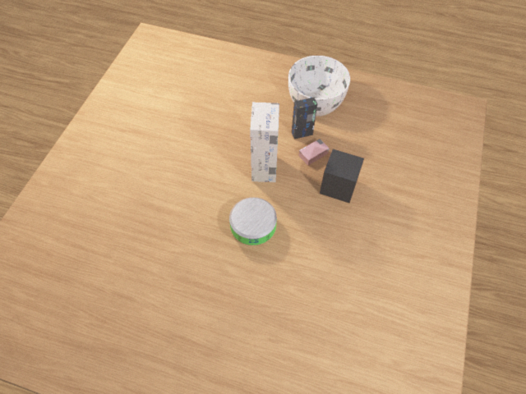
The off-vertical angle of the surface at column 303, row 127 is 0 degrees.
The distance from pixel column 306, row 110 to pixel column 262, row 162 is 0.140 m.
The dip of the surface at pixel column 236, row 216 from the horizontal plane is 1 degree.
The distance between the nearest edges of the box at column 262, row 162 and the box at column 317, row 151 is 0.045 m.
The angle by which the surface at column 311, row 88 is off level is 1 degree.
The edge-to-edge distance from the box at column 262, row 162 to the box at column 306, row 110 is 0.058 m.
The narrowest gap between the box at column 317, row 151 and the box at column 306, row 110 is 0.026 m.
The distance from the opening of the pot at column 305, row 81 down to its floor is 0.065 m.
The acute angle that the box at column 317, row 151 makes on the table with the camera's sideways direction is 35 degrees.
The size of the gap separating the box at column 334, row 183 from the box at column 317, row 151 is 0.034 m.
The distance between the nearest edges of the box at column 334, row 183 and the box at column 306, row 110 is 0.096 m.
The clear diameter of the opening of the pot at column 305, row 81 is 0.124 m.
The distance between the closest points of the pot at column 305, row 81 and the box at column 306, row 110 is 0.020 m.
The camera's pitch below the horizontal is 58 degrees.
